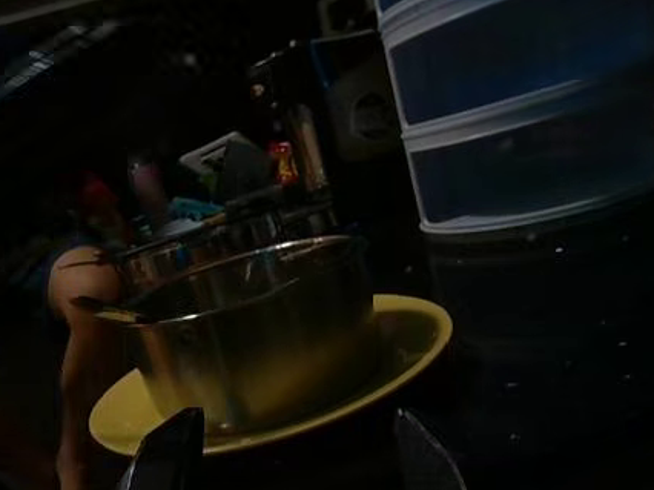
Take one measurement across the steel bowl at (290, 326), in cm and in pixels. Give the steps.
Actual size ≈ 12.3 cm
Edge pixels: (142, 372), (372, 301)
Size in pixels = √((372 - 142)² + (372 - 301)²) = 241 px
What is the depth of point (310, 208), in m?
0.912
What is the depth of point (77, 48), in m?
0.193
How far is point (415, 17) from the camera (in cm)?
55.5
